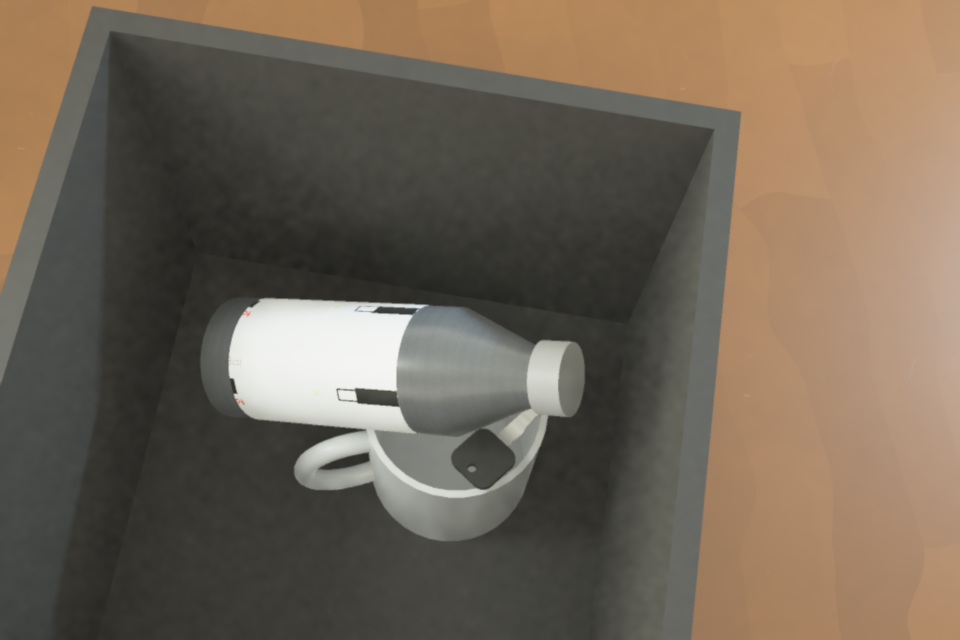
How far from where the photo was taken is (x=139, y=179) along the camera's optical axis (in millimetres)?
571

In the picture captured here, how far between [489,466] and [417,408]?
0.06 metres

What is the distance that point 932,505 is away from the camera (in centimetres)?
67.6

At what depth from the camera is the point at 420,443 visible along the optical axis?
0.67 metres

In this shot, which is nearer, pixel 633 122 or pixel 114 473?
pixel 633 122

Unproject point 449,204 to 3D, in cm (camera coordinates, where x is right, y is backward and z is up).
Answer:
(-1.4, -59.6, 5.4)

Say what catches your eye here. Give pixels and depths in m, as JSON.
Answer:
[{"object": "key", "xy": [490, 452], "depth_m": 0.561}]

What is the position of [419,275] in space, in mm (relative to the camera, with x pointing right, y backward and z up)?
(-32, -682, 24)

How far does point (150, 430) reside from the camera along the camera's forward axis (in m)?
0.66

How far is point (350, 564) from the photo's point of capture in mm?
646

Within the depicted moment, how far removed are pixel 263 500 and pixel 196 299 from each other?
119 mm

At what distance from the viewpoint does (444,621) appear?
2.094 feet

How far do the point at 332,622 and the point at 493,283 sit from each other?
19.3 cm

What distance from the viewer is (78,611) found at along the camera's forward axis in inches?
23.12

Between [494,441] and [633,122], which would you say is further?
[494,441]

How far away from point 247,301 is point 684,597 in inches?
9.39

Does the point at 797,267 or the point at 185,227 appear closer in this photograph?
the point at 185,227

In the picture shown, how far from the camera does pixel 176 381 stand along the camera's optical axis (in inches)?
26.61
